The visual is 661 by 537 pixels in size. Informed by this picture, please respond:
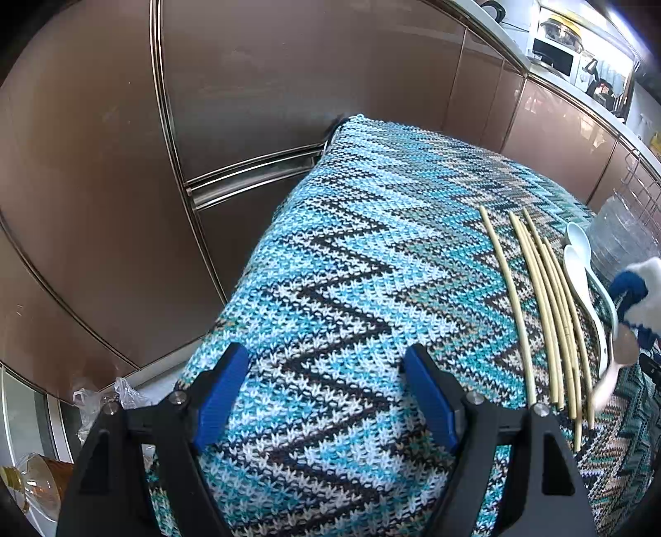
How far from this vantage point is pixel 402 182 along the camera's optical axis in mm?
222

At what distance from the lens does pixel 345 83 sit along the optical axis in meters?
0.288

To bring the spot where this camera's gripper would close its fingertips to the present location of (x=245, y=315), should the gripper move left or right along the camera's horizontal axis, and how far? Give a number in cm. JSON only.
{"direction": "left", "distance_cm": 4.2}

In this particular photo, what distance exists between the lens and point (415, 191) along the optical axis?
0.214m

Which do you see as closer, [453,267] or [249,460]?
[249,460]

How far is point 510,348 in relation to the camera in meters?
0.121

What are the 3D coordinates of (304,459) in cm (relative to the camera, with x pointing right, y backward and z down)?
(-1.0, -8.6, 7.5)

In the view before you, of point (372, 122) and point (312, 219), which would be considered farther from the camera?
point (372, 122)

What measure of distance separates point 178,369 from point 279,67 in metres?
0.644

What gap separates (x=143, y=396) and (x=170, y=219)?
0.480 meters

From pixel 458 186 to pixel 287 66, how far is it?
24.8 cm

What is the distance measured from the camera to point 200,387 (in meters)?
0.079

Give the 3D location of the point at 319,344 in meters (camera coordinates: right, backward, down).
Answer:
(-0.004, -0.120, 0.032)

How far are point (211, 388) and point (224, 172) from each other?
0.953 ft

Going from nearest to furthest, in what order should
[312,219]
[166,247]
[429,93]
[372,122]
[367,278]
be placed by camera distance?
[367,278] < [312,219] < [166,247] < [372,122] < [429,93]

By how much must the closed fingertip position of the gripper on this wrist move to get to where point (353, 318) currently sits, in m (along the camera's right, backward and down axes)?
(0.014, 0.000, -0.014)

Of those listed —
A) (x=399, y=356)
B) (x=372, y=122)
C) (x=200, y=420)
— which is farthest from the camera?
(x=372, y=122)

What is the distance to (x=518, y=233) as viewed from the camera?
7.49 inches

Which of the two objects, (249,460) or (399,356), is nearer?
(249,460)

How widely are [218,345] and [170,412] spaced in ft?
0.175

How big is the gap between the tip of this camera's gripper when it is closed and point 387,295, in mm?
44

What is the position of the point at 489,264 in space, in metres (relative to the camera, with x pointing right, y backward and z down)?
(0.122, -0.164, -0.010)

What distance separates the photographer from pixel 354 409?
0.101 m

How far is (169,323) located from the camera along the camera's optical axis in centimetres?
40.3

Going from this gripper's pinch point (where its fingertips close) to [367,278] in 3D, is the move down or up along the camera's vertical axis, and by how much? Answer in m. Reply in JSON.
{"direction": "up", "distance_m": 0.035}

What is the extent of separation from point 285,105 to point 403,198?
0.207m

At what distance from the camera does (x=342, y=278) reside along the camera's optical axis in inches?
5.77
